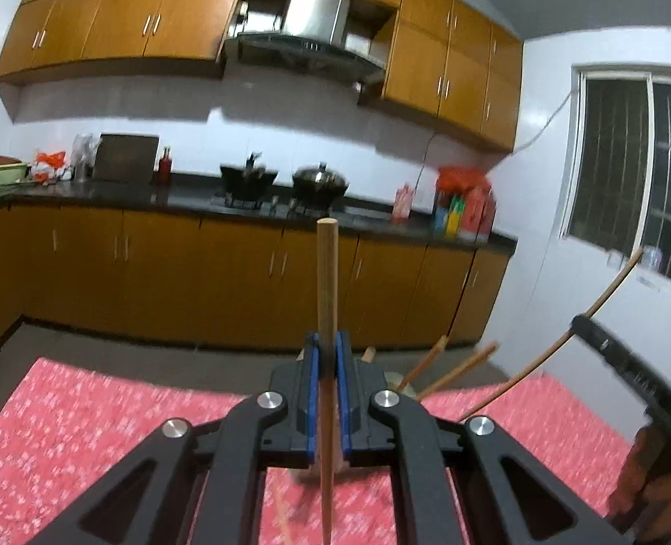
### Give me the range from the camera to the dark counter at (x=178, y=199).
roughly 132.6 cm

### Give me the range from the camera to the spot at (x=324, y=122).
roughly 182.9 cm

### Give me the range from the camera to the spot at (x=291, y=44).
roughly 121.3 cm

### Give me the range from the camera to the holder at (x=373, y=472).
roughly 38.0 cm

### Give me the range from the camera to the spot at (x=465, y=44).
roughly 150.9 cm

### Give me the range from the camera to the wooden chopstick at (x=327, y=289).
roughly 9.8 cm

